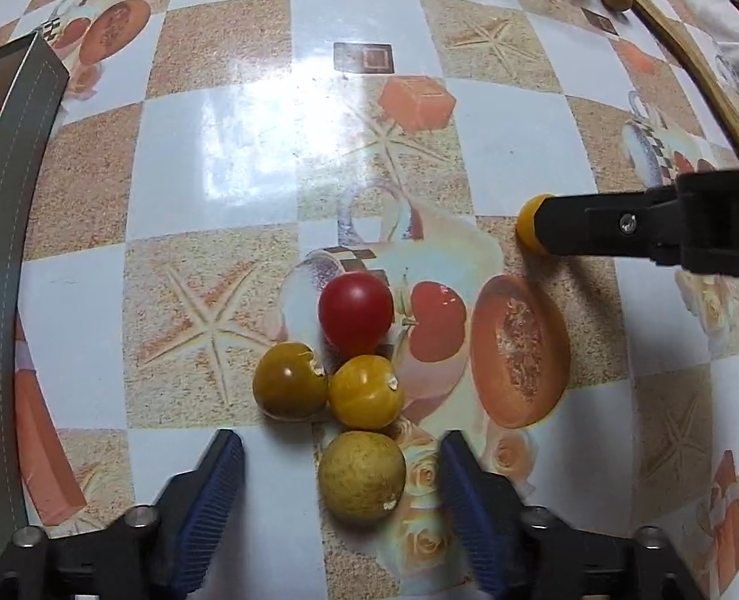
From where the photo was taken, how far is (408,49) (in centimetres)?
15.7

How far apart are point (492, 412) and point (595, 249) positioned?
2.49 inches

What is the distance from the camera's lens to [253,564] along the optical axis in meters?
0.110

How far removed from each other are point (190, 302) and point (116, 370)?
3.6 cm

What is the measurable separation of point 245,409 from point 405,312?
6.1cm

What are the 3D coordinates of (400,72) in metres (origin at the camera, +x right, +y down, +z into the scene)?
(0.014, -0.097, 0.154)

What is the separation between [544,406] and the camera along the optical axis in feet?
0.434

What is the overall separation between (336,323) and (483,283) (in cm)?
5.6

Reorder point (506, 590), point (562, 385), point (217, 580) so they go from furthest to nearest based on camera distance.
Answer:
point (562, 385)
point (217, 580)
point (506, 590)

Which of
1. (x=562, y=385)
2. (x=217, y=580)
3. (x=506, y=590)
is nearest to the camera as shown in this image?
(x=506, y=590)

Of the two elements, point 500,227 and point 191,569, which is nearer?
point 191,569

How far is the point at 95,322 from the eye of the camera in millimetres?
120

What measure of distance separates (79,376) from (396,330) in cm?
11.3

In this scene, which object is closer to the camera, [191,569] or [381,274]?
[191,569]

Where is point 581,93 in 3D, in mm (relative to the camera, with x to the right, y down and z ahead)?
(108, -106, 166)

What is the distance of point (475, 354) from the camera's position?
5.24 inches

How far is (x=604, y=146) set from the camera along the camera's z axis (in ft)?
0.525

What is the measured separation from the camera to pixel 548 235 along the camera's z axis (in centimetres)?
12.0

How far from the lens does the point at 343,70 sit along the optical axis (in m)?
0.151

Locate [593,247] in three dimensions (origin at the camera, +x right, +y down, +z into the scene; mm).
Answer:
(64, -16, 103)

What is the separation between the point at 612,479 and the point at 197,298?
0.171 metres

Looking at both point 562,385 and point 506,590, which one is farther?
point 562,385

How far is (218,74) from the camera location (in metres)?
0.145
